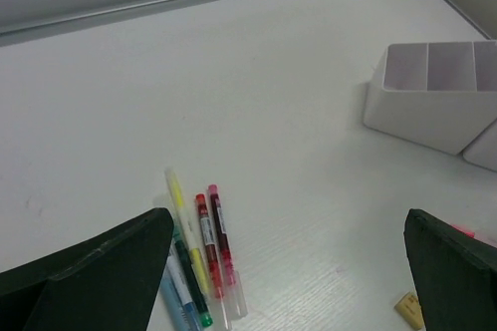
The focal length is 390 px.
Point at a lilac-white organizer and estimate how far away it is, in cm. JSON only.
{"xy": [436, 94], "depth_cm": 44.8}
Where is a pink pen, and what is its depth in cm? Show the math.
Position in the image: (233, 283)
Opposite edges: (213, 184), (240, 317)
Apparent span = √((240 - 213)² + (317 - 184)²) = 136 px
Real span ≈ 13.9 cm
Distance = focal length · real span / apparent span = 390 · 13.9 / 136 = 39.9 cm
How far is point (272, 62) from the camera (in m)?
0.545
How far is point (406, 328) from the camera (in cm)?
39.0
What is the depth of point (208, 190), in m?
0.419
